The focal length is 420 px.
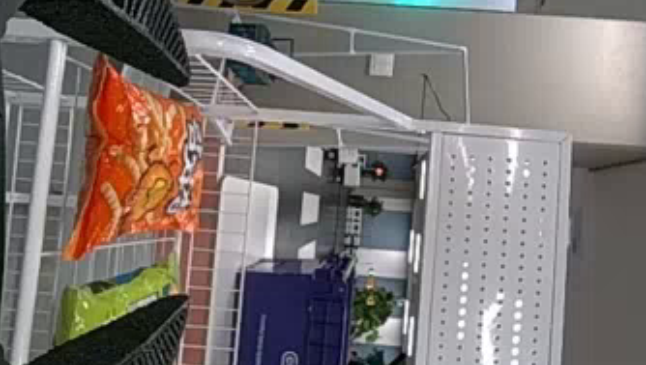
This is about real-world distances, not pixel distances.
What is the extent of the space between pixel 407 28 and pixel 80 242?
2.203m

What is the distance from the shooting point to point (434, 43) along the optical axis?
2030mm

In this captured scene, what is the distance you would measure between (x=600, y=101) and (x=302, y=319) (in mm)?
1933

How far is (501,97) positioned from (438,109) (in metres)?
0.349

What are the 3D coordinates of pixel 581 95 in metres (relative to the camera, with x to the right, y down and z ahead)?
(1.355, -0.458, 2.092)

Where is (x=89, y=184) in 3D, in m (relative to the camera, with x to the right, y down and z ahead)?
(-0.189, 0.002, 0.355)

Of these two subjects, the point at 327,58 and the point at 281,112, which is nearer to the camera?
the point at 281,112

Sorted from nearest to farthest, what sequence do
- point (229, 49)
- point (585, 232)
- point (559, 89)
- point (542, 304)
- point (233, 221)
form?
point (229, 49), point (542, 304), point (233, 221), point (559, 89), point (585, 232)

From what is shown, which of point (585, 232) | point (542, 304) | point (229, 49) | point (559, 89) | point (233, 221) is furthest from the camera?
point (585, 232)

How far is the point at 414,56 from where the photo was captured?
7.228 feet

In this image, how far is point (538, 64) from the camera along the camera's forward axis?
2138 millimetres

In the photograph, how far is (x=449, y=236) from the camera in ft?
1.805

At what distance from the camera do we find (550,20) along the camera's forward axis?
214.9cm

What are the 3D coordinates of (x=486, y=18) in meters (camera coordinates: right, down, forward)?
(0.882, -0.887, 2.199)

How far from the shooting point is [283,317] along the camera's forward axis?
1.188 metres

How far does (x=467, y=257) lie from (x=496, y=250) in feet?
0.132

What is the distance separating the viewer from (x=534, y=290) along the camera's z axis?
1.752ft

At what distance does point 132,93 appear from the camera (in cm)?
37.7

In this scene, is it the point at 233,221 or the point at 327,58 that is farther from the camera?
the point at 327,58

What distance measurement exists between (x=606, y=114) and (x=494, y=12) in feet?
2.629

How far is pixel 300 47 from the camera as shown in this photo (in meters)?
2.274

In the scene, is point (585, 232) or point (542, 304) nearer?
point (542, 304)

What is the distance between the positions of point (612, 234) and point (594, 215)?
248mm
